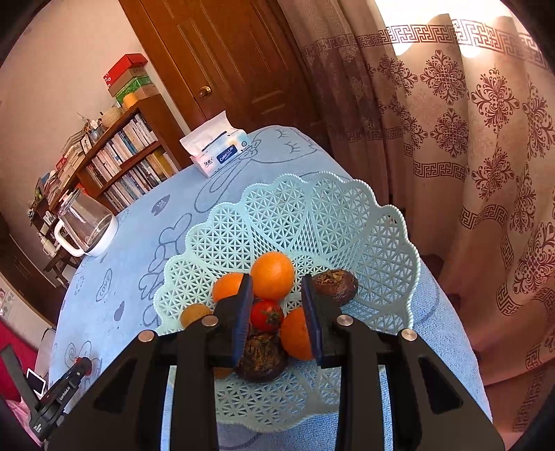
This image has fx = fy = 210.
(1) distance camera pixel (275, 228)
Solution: 0.23 meters
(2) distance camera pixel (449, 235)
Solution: 0.61 meters
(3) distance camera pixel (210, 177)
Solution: 0.44 meters
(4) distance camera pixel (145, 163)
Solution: 1.10 meters
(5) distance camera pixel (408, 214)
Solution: 0.74 meters
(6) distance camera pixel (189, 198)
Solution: 0.41 meters
